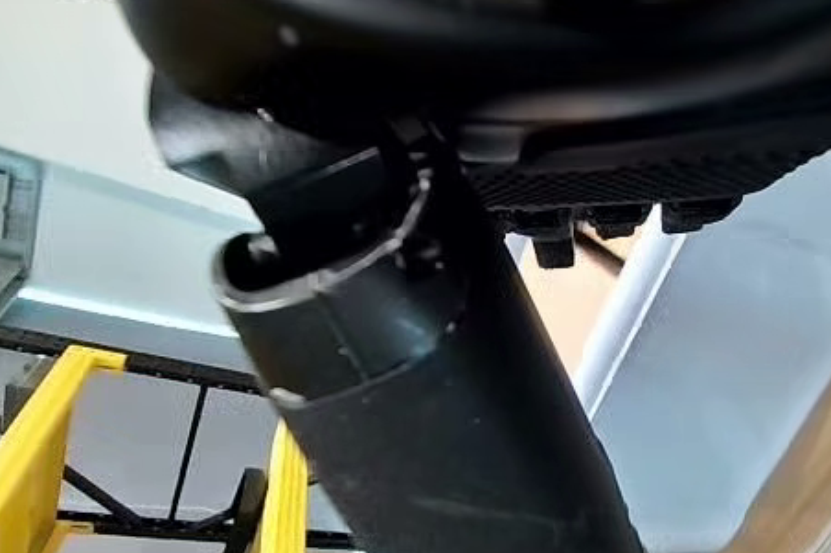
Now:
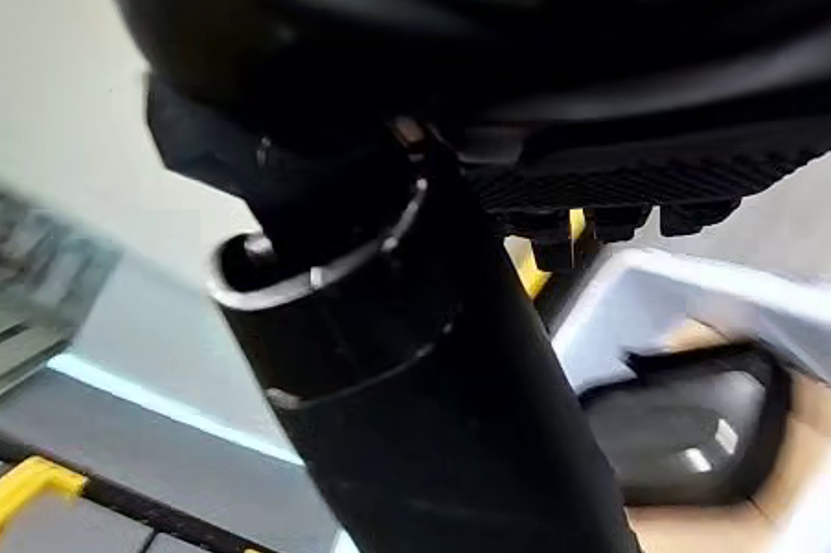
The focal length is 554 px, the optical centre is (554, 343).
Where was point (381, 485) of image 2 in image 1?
on the gripper
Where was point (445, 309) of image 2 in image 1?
on the gripper
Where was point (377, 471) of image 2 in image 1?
on the gripper
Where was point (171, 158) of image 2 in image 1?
on the gripper
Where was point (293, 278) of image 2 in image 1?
on the gripper
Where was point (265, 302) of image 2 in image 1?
on the gripper
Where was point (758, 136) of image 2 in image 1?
on the gripper
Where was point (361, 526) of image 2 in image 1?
on the gripper
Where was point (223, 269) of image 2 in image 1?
on the gripper
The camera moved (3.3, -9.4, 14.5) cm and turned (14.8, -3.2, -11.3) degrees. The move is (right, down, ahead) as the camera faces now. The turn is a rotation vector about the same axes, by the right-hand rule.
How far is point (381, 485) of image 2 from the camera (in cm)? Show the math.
Same point in image 1: it moves with the camera, so can't triangulate
Depth ≈ 7.1 cm
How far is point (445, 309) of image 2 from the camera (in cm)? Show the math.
Same point in image 1: it moves with the camera, so can't triangulate
Depth ≈ 6.5 cm
